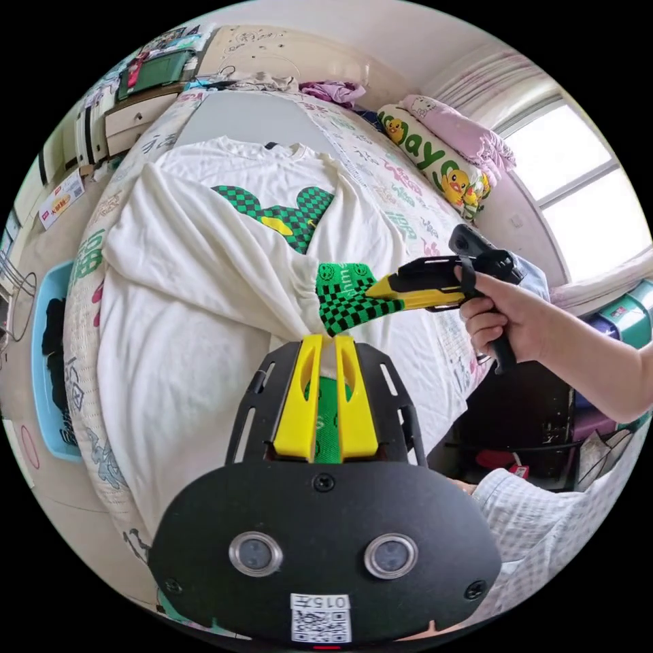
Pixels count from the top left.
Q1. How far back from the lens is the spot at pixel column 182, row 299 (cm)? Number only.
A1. 17.3

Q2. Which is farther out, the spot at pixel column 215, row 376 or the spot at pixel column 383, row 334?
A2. spot at pixel column 383, row 334

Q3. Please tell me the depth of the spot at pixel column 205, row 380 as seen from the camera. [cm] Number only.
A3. 16.8

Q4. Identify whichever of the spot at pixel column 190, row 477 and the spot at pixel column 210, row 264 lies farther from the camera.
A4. spot at pixel column 210, row 264

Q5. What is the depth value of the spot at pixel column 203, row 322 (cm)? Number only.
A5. 18.2

